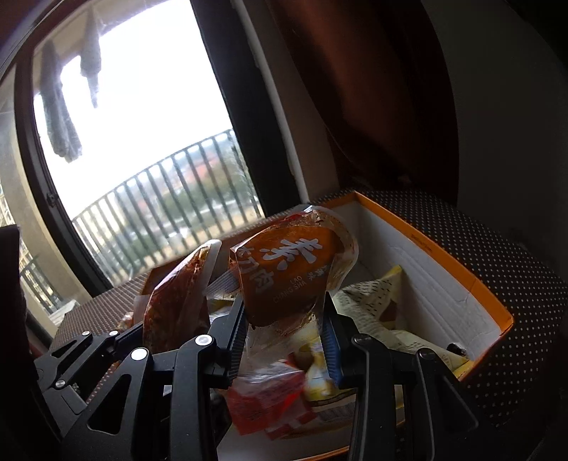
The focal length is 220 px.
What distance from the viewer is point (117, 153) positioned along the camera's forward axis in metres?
0.493

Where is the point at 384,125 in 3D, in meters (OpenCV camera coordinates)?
(0.202, -0.248, 0.364)

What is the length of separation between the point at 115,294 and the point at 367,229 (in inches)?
25.86

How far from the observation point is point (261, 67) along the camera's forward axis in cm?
41.6

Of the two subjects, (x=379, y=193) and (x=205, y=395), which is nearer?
(x=205, y=395)

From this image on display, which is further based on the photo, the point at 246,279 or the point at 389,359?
the point at 246,279

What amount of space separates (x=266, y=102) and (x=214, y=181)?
0.966 feet

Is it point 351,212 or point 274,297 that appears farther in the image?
point 351,212

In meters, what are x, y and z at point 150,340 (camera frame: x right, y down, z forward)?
(-0.089, 0.062, 0.117)

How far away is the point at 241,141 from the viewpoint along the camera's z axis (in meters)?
0.564

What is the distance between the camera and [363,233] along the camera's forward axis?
0.913 ft

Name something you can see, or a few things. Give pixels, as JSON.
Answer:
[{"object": "box", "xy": [444, 255]}, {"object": "pale printed bag", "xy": [383, 305]}, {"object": "red wrapper", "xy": [270, 401]}, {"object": "red-brown sauce packet", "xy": [174, 305]}]

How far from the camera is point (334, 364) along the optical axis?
0.257 ft

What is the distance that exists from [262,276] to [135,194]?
27.38 inches

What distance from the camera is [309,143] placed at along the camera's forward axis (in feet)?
1.663

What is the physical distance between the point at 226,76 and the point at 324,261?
23.64 inches

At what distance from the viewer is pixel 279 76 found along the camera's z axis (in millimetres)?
400

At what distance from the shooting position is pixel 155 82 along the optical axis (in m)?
0.423
